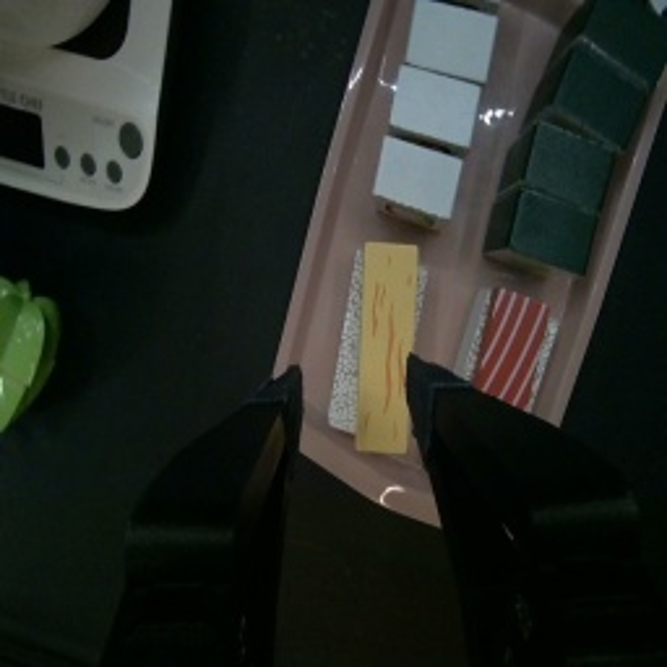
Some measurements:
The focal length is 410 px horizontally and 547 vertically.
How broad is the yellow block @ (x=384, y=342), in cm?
Probably around 2.4 centimeters.
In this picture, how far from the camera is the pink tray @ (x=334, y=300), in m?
Looks like 0.229 meters.
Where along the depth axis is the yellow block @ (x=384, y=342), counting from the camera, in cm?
Close to 19.9 centimeters.
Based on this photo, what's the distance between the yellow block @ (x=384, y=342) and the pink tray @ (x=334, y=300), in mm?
Straight line: 42 millimeters.
